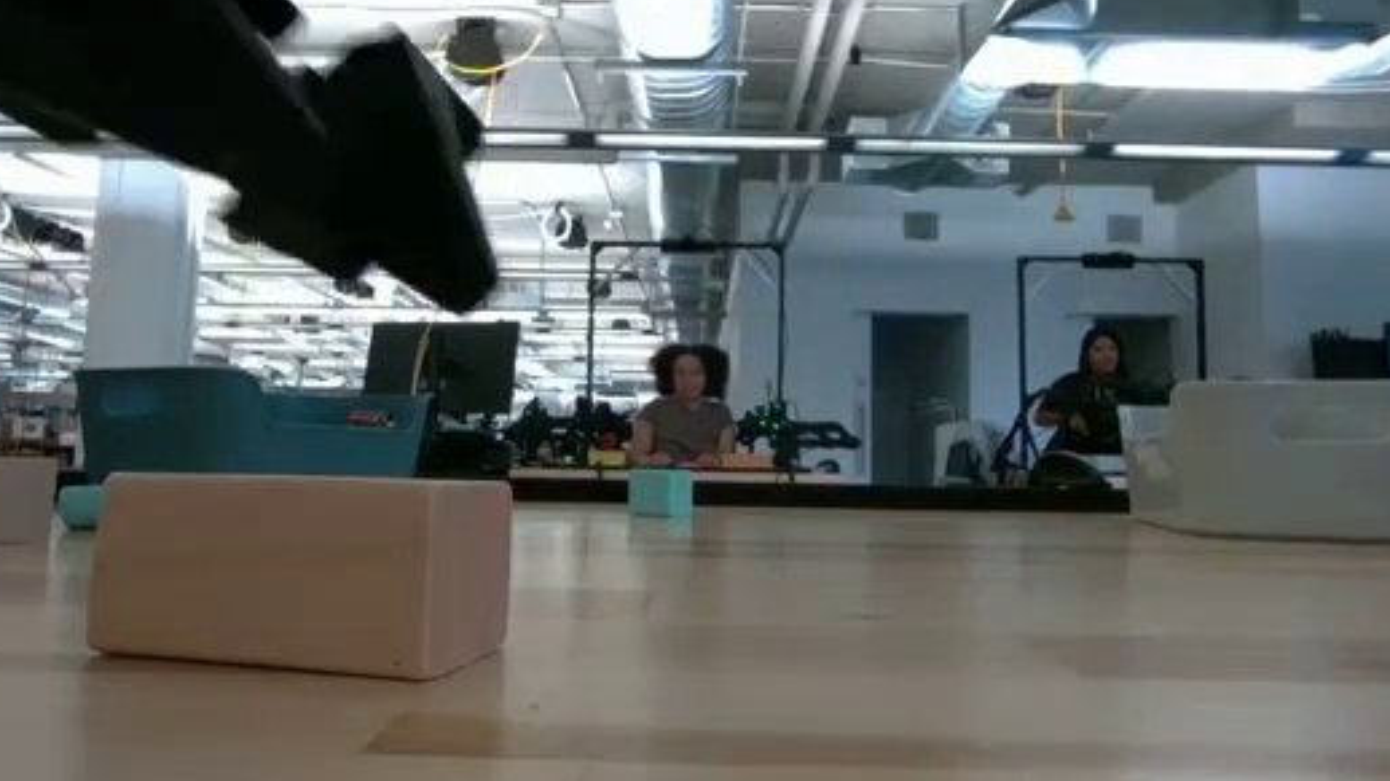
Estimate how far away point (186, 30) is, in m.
0.115
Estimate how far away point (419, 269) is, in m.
0.170
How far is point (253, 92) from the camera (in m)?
0.114
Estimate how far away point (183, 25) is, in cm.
11.5
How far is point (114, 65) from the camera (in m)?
0.115
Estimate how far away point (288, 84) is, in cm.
11.6
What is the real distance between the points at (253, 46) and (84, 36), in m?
0.023
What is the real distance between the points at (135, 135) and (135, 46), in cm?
1.2
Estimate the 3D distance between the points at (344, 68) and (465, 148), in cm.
5.0
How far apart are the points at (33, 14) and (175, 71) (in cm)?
2.1
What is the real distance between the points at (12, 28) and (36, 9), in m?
0.004
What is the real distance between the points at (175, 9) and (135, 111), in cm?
1.4
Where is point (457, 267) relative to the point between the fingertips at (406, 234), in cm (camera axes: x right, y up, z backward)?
0.1, -0.2, -2.6
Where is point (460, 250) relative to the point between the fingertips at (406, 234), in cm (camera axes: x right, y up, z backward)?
0.2, 0.1, -2.7
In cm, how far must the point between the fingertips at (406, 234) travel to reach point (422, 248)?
3.0
